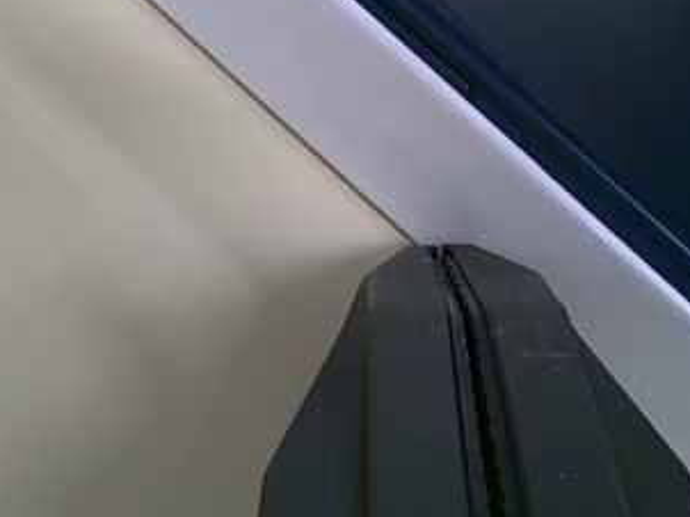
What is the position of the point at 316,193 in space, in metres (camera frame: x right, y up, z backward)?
(-0.003, 0.007, -0.103)

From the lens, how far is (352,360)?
0.074 metres

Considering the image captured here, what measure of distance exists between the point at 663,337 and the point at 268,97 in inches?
1.98

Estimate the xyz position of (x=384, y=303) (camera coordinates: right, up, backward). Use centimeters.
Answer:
(0.3, -0.4, -7.9)

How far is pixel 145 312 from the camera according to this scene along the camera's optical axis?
0.094 m

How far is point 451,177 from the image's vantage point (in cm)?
9.5

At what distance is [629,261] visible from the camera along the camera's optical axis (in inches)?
3.50

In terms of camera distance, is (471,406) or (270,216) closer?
(471,406)

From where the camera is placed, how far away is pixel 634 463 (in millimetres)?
65

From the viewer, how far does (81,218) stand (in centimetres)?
9.6

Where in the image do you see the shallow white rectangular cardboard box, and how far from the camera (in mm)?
[316, 46], 95 mm

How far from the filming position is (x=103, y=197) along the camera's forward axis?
0.096 metres

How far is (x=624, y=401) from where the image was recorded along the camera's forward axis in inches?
2.77

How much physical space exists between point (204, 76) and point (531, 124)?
38 mm

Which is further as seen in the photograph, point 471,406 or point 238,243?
point 238,243

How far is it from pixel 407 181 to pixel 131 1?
3.9 centimetres

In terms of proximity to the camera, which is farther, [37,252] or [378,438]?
[37,252]

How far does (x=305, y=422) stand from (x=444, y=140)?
1.44 inches
